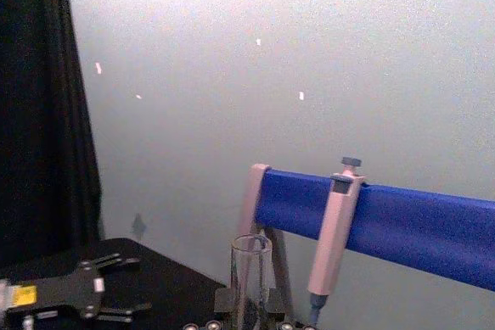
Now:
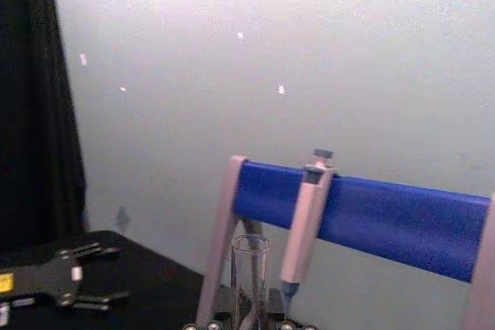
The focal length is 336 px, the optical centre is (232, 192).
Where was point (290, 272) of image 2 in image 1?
[318, 284]
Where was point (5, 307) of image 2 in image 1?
[30, 320]
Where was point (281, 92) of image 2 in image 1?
[301, 98]
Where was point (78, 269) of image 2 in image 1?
[100, 280]
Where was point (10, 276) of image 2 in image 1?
[34, 288]
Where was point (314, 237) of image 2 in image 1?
[342, 247]
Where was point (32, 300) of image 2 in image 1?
[56, 313]
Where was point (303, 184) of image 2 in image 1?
[331, 193]
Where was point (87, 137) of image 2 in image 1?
[102, 144]
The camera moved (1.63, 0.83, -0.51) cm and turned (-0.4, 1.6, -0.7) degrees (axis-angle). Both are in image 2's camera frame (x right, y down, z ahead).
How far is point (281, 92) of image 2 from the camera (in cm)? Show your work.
In image 1: (301, 98)
Lens distortion: small
With the camera's turn undone = (301, 98) rotated by (0.4, -1.6, 0.7) degrees = (293, 97)
Shift in x = 293 - 281 = 12 px
Pixels from centre = 293 - 232 = 61 px
Depth = (focal length · move right - pixels from centre · move ahead) / shift = (336 · 1.63 - 61 · (-0.51)) / 12 = (547.68 - (-31.11)) / 12 = 578.79 / 12 = 48.2 cm
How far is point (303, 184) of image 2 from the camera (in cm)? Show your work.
In image 1: (331, 193)
Lens distortion: small
With the camera's turn undone = (331, 193) rotated by (0.4, -1.6, 0.7) degrees = (321, 192)
Shift in x = 321 - 303 = 18 px
Pixels from centre = 321 - 232 = 89 px
Depth = (focal length · move right - pixels from centre · move ahead) / shift = (336 · 1.63 - 89 · (-0.51)) / 18 = (547.68 - (-45.39)) / 18 = 593.07 / 18 = 32.9 cm
